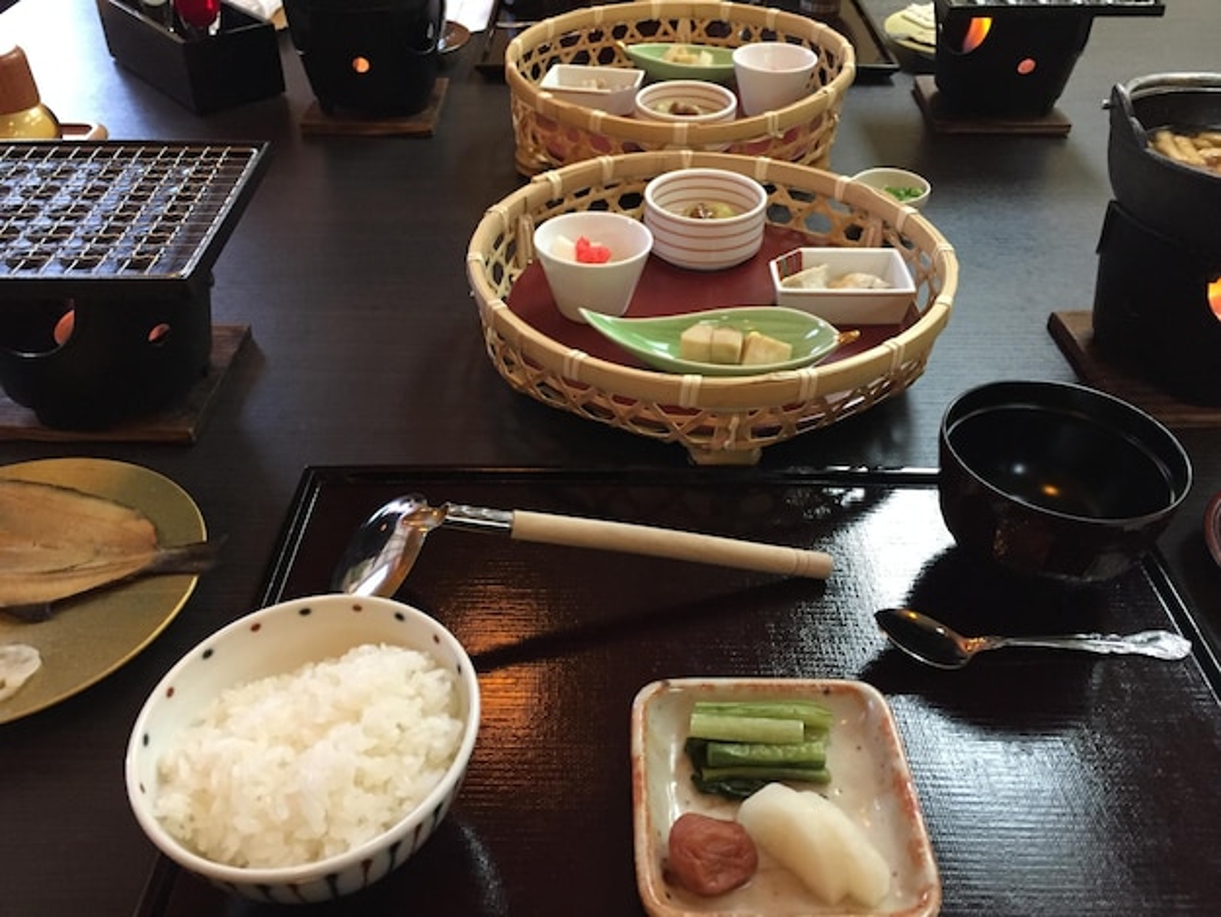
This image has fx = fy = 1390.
What would you say the width of the white ceramic bowl seen at x=285, y=654 is (centimeters)? No need to be exact.
roughly 11 cm

Can u tell how long the metal spoon seen at x=418, y=518 is
Answer in centimeters. No need to be exact.
Estimated 21 cm.

How wide is the white rice bowl seen at x=307, y=748, so I know how far to open the claw (centimeters)? No need to be exact.
Probably around 13 cm.

The green leaf-shaped dish seen at x=742, y=318 length (centimeters)? No need to be exact.
It measures roughly 13 cm.

what is distance between the metal spoon seen at x=418, y=518 and the white ceramic bowl seen at x=285, y=654
Answer in centimeters. No need to be exact.
It comes to 10 cm.

